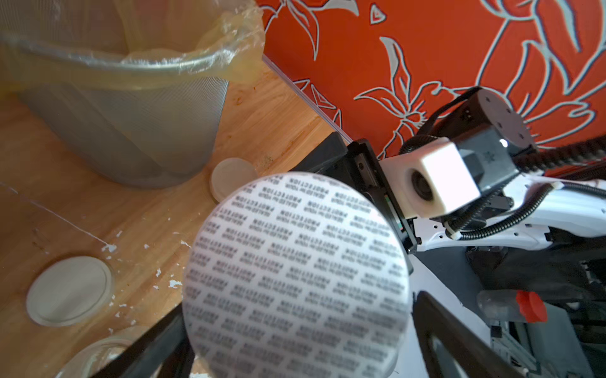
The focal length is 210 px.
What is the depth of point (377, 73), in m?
0.586
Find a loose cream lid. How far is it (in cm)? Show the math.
Pixel: (70, 290)
Opposite edges: (56, 262), (80, 321)
Apparent size = sqrt((80 - 56)^2 + (321 - 262)^2) = 64 px
Actual size: about 8.2 cm
Depth = focal length * actual size / apparent size = 210 * 8.2 / 64 = 26.9 cm
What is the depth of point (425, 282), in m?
0.580
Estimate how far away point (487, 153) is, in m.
0.115
